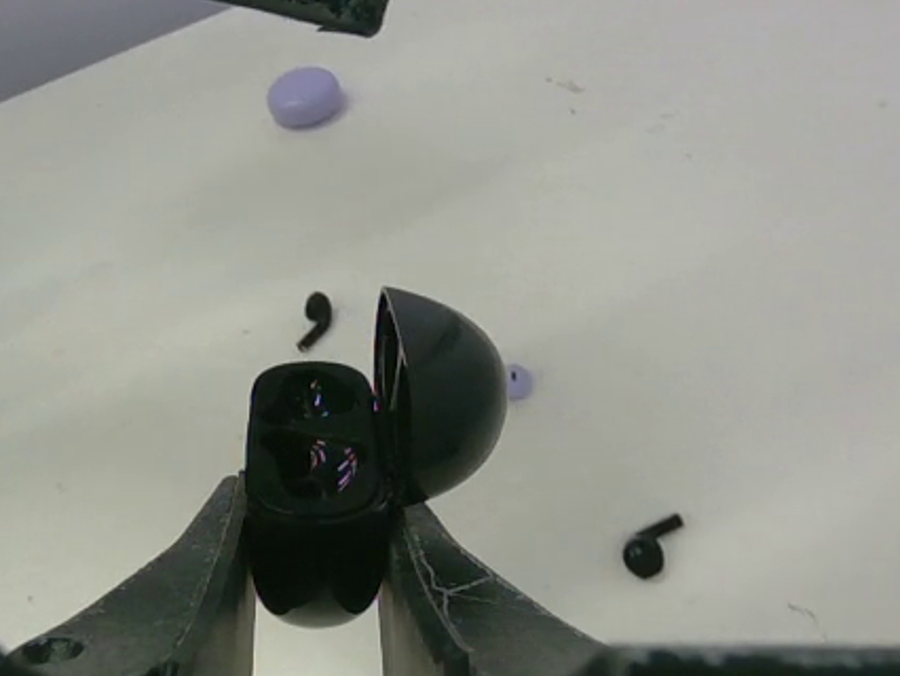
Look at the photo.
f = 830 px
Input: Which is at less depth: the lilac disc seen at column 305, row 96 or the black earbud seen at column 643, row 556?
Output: black earbud
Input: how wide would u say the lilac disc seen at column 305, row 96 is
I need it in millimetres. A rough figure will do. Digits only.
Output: 49
